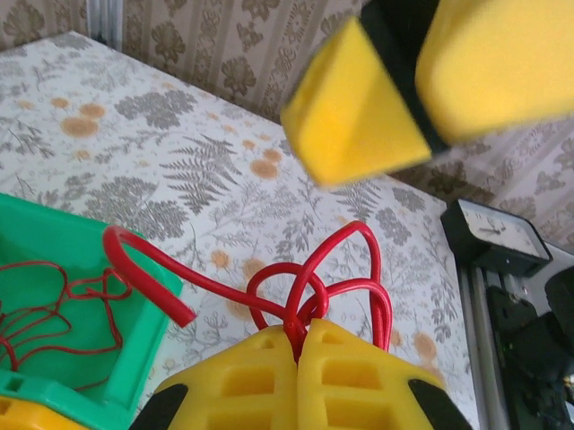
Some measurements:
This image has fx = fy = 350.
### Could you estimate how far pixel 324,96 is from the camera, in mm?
Around 90 mm

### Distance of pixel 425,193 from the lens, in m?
Around 0.602 m

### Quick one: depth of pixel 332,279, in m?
Around 0.399 m

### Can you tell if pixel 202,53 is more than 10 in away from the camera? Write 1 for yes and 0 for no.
1

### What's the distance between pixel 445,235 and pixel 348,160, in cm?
Around 49.8 cm

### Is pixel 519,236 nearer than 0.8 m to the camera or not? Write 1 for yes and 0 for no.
1

